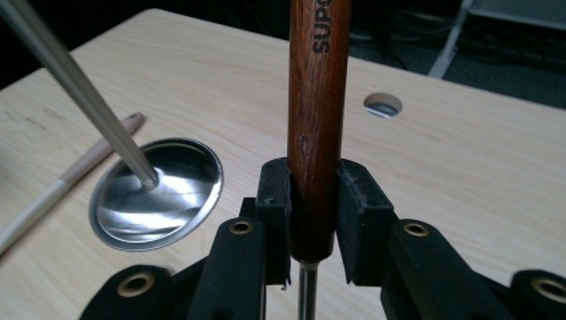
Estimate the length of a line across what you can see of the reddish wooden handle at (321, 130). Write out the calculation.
Physical span ≈ 1.5 cm
Opposite edges: (288, 129), (340, 131)
Span in the image = sqrt((340 - 288)^2 + (131 - 129)^2) = 52 px
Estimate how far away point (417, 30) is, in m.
1.74
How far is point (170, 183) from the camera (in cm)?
31.9
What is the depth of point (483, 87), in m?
1.39
